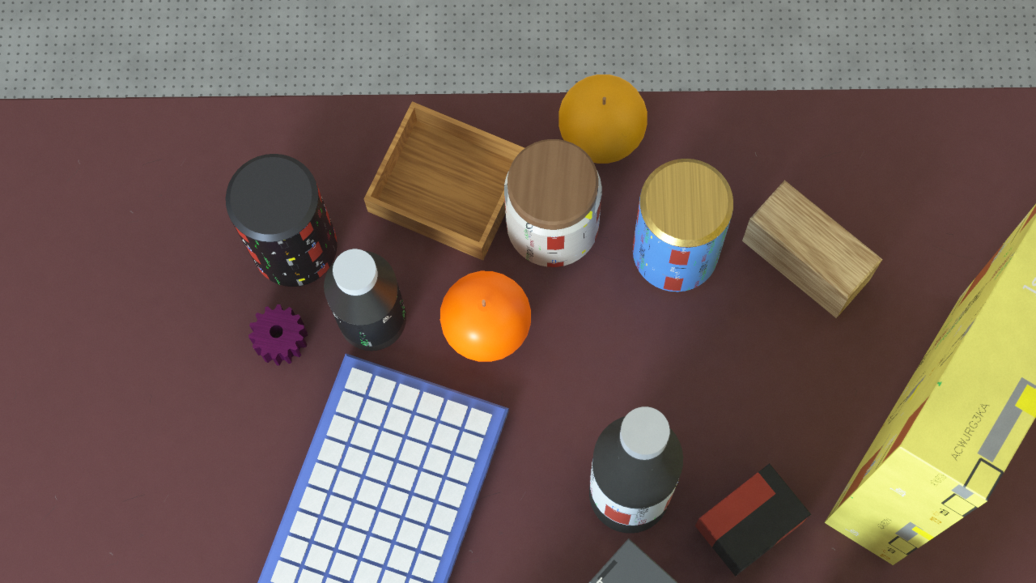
Camera distance of the block at 810,248? (in m) Use a full sentence.
The z-distance from the camera to the block at 810,248 is 1.29 metres.
Estimate the distance that separates the jar at 553,202 and the gear at 272,328. (in m) Use a full sentence.
The 3D distance between the jar at 553,202 and the gear at 272,328 comes to 0.24 metres.
I'd like the distance from the camera to the jar at 553,202. (in m) Use a full sentence.
From the lens, the jar at 553,202 is about 1.26 metres away.
What is the Euclidean distance between the block at 810,248 and pixel 77,103? (in m) Use a full sentence.
The distance from the block at 810,248 to pixel 77,103 is 0.59 metres.
